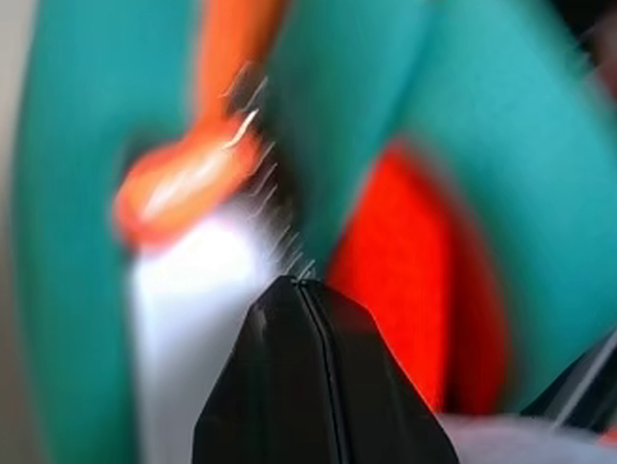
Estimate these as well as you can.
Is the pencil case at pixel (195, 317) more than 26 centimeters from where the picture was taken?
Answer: No
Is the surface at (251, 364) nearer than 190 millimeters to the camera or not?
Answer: Yes
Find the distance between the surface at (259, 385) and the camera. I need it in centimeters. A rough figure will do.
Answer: 9 centimeters
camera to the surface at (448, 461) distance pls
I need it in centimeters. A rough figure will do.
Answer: 9 centimeters
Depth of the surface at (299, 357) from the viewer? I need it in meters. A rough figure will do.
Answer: 0.10 meters
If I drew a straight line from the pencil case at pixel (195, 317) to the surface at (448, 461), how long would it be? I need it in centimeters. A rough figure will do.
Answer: 6 centimeters
